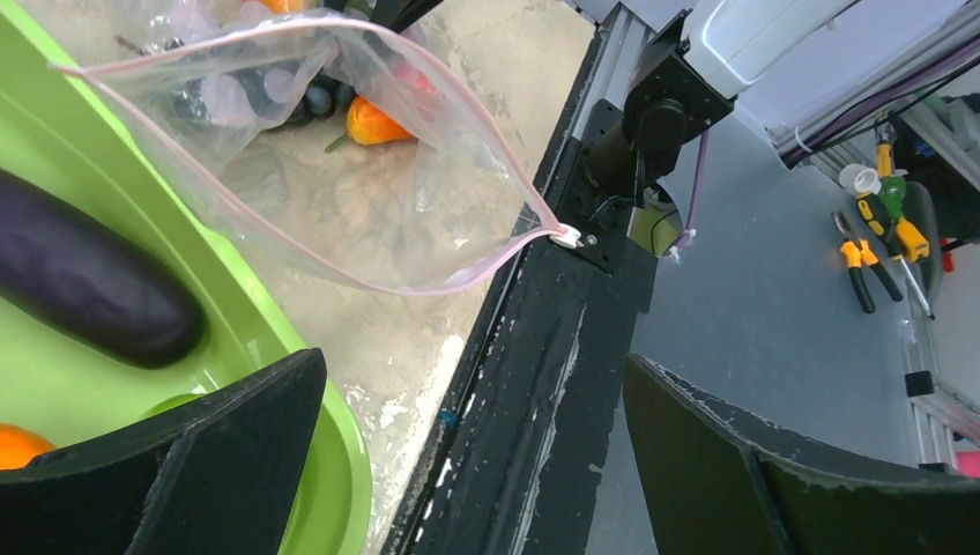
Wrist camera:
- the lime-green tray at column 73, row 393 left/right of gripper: Left.
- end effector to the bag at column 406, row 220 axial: 19.7 centimeters.
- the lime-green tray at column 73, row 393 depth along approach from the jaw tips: 3.7 centimeters.
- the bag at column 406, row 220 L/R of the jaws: Left.
